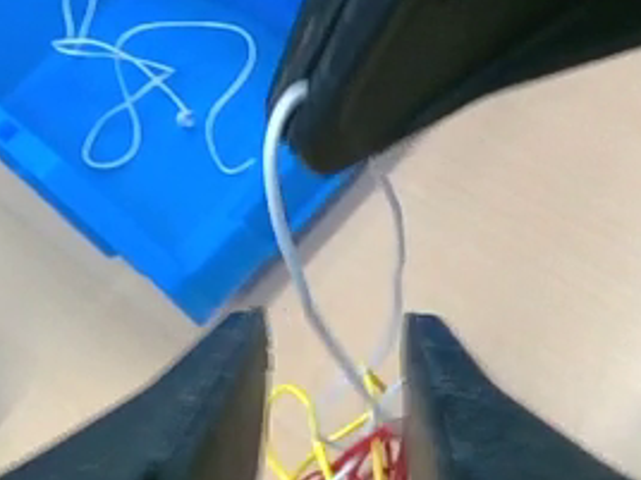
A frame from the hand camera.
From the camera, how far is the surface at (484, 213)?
Close to 40.2 centimetres.

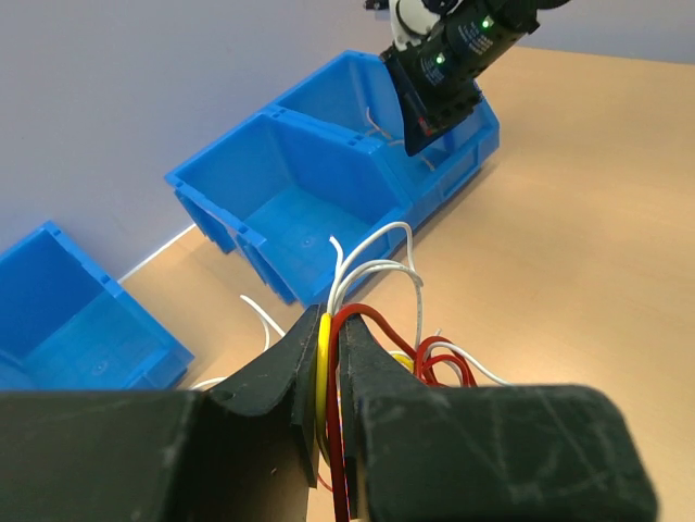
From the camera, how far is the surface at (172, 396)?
Close to 4.3 centimetres.

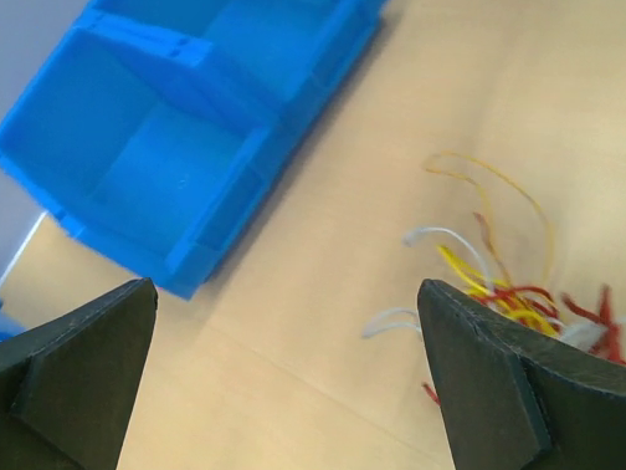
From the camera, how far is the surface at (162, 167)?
Close to 47.6 centimetres.

